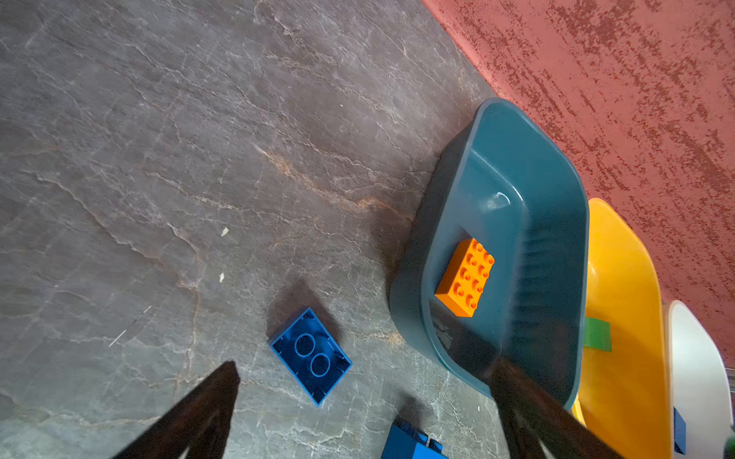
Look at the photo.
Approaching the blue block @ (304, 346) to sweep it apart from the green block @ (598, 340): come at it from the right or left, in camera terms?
right
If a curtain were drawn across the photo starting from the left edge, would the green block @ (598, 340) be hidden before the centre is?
no
